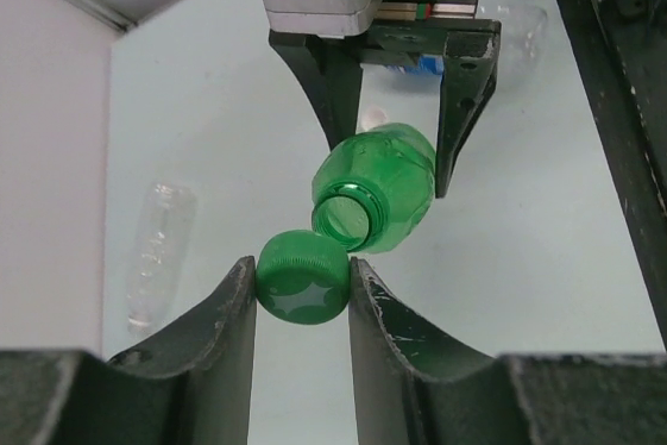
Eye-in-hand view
To put the green bottle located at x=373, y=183 at the green cap located at x=302, y=268, which way in the frame must it move? Answer with up or down.
Down
Suppose the gripper doesn't move. Would the green bottle need to move left to come in line with it? Yes or no?
Yes
Is 37 millimeters forward too short, in the sense that the gripper's fingertips would stop short of the green bottle? Yes or no?
Yes
From the camera's point of view, does the green cap located at x=302, y=268 need to move closer or farther to get to the green bottle?
Farther
